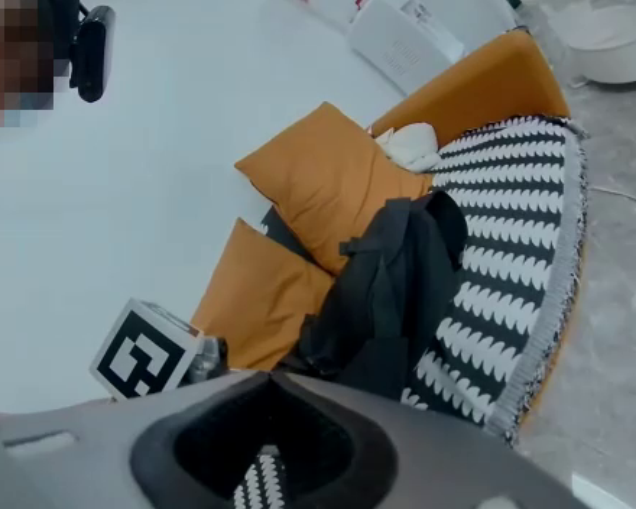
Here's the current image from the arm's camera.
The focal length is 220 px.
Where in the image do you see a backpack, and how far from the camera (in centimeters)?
386,288, 30cm
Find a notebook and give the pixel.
There isn't a notebook in this view.
